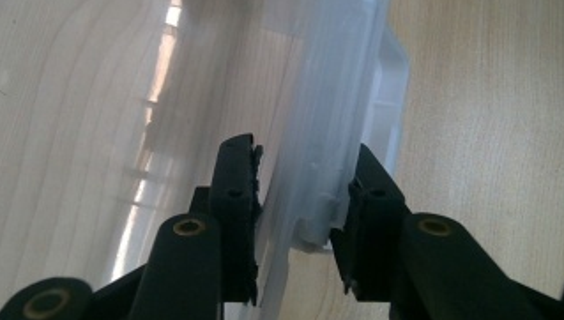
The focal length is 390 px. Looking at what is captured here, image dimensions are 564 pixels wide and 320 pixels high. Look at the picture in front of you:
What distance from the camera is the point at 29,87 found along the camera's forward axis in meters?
0.170

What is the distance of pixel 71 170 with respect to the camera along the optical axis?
0.167 meters

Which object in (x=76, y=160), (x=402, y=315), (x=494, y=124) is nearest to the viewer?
(x=402, y=315)

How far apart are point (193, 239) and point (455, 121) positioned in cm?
16.3

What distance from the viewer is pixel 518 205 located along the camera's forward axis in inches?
7.41

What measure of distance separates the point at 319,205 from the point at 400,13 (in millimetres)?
153

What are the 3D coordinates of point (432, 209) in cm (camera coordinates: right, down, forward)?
(6.9, 2.3, 18.4)

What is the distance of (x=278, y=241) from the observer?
7.9 cm

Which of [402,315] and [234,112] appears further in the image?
[234,112]

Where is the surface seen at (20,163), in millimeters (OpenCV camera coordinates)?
(-119, 2, 165)

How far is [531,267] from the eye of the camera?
185 mm

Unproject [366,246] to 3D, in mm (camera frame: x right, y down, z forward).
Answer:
(16, 16, 75)

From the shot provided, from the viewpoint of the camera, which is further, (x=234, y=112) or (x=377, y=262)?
(x=234, y=112)

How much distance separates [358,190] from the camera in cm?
7.6

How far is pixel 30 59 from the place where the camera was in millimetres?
171

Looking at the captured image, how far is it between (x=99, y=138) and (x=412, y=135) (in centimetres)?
14.7

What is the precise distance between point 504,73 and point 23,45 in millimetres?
235

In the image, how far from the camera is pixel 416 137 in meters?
0.187

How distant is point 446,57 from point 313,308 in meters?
0.136

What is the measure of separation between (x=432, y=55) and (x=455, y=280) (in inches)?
6.29

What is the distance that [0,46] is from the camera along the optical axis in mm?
170

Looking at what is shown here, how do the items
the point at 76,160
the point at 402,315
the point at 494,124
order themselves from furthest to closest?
1. the point at 494,124
2. the point at 76,160
3. the point at 402,315
